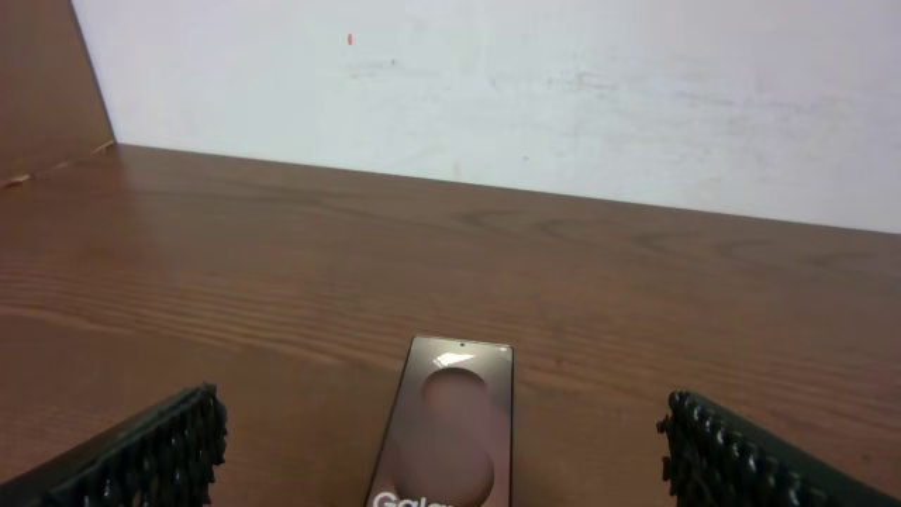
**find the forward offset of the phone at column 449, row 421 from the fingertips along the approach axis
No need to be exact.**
Close to 14cm.

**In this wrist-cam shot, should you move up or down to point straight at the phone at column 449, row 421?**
Move the hand down.

